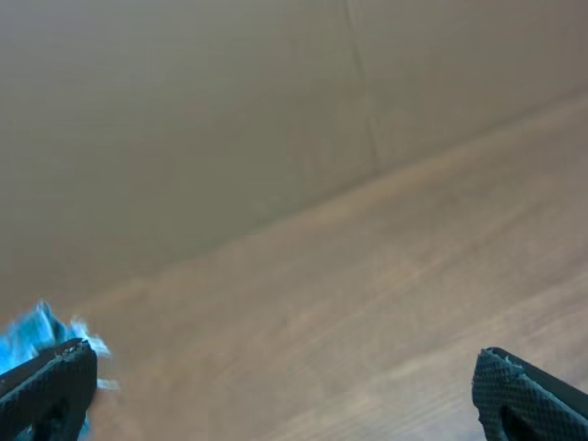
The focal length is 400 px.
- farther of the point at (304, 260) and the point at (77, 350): The point at (304, 260)
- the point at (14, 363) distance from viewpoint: 0.39 m
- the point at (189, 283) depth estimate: 0.55 m
